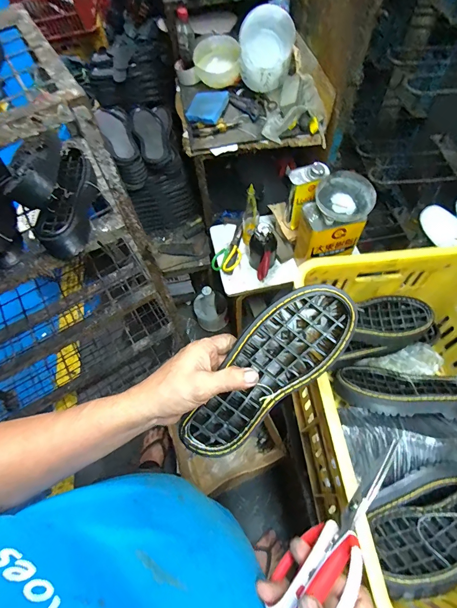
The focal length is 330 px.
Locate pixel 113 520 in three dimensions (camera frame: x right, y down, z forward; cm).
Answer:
(-10.4, 19.6, 29.7)

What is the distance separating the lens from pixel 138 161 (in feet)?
3.439

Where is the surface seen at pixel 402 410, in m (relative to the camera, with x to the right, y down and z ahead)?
(0.323, 0.199, 0.612)

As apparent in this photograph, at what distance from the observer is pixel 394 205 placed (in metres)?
1.349

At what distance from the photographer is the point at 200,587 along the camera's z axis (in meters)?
0.276

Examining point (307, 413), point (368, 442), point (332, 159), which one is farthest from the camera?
point (332, 159)

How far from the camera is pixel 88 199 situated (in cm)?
61.2

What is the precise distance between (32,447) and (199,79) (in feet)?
3.859

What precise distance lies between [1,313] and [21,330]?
24.5cm

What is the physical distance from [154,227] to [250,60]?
62.3 cm

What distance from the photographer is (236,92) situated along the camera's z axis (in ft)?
3.430

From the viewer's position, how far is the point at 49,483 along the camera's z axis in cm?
36.3

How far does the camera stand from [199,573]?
288 millimetres

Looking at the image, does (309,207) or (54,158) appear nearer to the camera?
(54,158)

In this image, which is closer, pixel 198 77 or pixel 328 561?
pixel 328 561

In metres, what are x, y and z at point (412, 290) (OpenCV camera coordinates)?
(0.402, -0.029, 0.719)

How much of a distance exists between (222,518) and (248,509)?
925 millimetres

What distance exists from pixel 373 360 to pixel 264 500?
78.3 centimetres

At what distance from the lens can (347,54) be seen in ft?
2.679

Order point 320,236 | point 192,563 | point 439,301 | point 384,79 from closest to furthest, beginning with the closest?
point 192,563
point 439,301
point 320,236
point 384,79

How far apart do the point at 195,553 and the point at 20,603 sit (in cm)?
16.1

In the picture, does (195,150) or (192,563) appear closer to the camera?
(192,563)

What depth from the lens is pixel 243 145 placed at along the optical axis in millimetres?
973
